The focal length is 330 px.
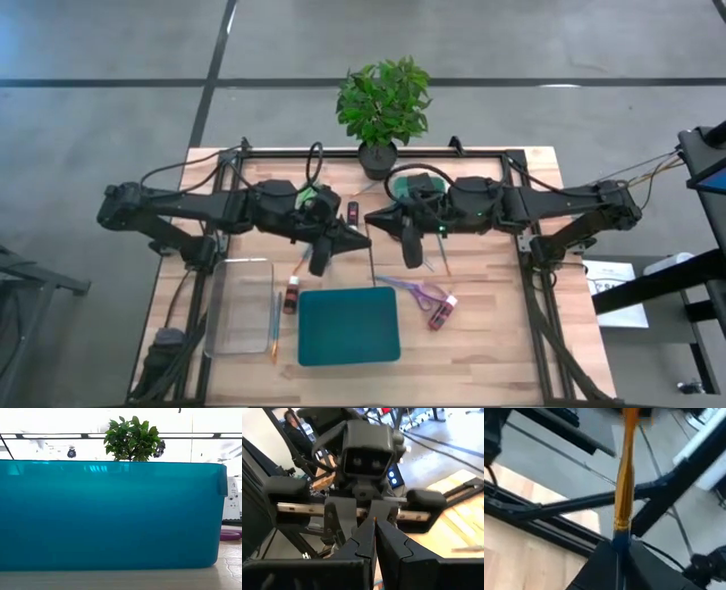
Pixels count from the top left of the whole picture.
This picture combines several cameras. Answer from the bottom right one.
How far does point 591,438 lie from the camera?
3.479ft

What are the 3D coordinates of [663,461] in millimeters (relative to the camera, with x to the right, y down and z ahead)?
(702, -462, 4030)

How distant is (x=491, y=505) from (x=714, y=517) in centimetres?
370.2

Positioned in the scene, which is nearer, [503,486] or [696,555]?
[503,486]

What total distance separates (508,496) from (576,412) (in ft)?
1.683

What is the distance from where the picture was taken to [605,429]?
1199 mm

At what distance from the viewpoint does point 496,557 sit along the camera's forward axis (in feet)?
1.841

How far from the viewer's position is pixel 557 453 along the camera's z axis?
290.4 cm

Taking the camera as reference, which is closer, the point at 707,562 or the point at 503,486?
the point at 503,486

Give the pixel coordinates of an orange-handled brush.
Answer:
[621,478]

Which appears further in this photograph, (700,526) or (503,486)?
(700,526)

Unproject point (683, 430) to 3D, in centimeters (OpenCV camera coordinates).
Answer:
(123.8, -108.5, 526.6)

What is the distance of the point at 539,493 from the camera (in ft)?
2.489

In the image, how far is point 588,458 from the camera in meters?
3.196

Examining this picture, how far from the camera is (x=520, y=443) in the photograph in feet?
8.608

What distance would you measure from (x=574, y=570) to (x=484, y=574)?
19.4 cm

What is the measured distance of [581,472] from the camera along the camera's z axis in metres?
2.894

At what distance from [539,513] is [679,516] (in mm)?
2910
